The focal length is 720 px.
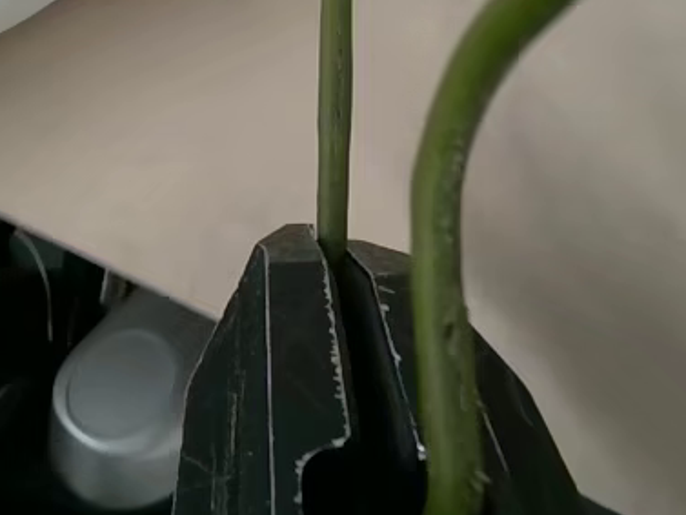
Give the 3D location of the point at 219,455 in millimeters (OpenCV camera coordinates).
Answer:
(-10, 16, 60)

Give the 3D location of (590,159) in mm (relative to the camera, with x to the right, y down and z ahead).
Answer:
(48, -19, 143)

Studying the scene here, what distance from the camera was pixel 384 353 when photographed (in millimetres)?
66

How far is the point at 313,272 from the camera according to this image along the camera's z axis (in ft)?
0.245

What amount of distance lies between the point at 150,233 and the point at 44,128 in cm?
4.2

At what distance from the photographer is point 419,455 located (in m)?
0.060

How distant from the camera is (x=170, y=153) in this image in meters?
0.174

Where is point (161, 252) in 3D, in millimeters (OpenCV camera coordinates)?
(-47, -1, 182)

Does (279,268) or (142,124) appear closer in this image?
(279,268)

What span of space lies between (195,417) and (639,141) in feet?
0.352

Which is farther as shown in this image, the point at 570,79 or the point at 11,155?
the point at 11,155

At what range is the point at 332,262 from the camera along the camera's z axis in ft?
0.271

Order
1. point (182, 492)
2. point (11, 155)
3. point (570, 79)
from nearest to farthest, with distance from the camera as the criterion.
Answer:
1. point (182, 492)
2. point (570, 79)
3. point (11, 155)

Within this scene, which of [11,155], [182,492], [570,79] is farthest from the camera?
[11,155]

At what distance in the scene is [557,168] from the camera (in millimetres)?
146

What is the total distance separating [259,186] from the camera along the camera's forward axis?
0.166 metres

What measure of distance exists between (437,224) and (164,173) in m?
0.127

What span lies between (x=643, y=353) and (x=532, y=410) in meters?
0.091

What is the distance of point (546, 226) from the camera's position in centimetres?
14.9

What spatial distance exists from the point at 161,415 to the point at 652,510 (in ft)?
0.766

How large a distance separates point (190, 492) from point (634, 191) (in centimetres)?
11.0

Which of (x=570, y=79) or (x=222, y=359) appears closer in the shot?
(x=222, y=359)

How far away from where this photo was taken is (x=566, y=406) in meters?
0.154
